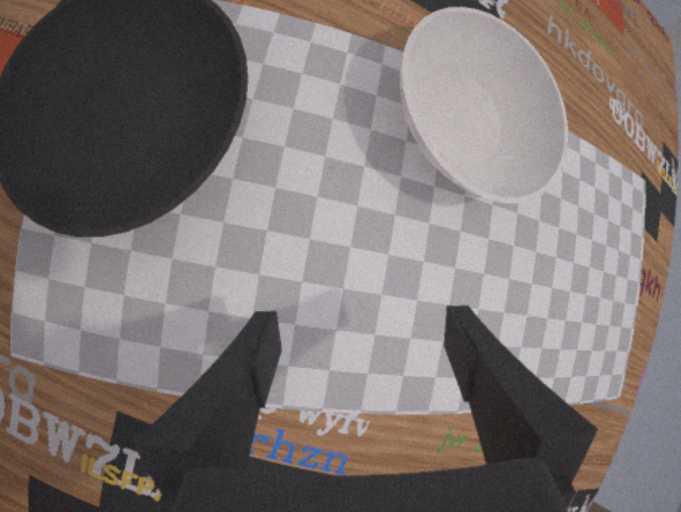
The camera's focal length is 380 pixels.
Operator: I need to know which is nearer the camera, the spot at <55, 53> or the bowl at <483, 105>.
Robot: The spot at <55, 53>
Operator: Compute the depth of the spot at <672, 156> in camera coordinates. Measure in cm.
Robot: 29.9 cm
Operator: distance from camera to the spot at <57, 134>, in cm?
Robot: 14.2 cm
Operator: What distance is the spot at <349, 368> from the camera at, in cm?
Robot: 18.9 cm
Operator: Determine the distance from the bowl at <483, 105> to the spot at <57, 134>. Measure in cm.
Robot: 23.8 cm
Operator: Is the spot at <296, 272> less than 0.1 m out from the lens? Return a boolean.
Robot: False
